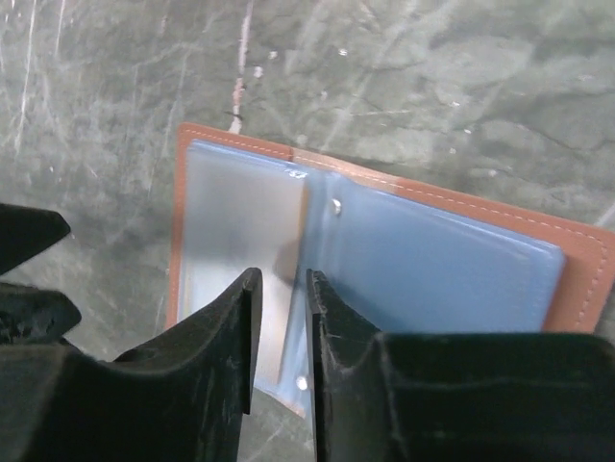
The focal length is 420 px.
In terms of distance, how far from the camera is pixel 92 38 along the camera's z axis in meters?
0.210

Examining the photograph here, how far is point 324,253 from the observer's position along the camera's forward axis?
15.1cm

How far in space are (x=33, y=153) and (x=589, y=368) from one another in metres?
0.315

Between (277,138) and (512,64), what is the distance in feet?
0.265

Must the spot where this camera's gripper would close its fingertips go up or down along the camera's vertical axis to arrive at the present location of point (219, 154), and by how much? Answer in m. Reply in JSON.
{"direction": "up", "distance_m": 0.050}

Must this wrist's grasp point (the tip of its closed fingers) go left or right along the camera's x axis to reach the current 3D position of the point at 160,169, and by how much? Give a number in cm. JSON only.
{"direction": "left", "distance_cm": 6.1}

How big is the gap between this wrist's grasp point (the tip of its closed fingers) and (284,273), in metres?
0.013

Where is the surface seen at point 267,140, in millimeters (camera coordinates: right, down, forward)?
(-15, -35, 159)

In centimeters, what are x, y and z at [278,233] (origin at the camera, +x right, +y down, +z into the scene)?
(-1.1, 0.1, 16.1)

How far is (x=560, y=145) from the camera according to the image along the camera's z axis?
108mm

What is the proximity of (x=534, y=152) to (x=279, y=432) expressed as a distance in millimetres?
150

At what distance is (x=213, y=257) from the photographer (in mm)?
185

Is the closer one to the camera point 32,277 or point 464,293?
point 464,293

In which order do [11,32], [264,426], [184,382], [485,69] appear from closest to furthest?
[184,382]
[485,69]
[264,426]
[11,32]

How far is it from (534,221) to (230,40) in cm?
12.5

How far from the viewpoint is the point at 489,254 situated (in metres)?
0.118

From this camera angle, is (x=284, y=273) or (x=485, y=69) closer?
(x=485, y=69)

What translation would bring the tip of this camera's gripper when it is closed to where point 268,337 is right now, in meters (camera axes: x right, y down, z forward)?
(-0.008, 0.026, 0.025)

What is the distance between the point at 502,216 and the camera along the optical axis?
11.7 cm

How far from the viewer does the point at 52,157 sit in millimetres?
253

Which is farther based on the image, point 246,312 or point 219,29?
point 219,29

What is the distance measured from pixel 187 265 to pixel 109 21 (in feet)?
0.410

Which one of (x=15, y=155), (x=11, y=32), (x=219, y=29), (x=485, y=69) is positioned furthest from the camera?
(x=15, y=155)

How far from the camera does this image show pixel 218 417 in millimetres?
89

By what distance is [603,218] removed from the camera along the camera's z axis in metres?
0.105

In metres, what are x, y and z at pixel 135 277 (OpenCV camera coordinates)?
(-0.094, 0.025, 0.225)

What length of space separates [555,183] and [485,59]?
38 millimetres
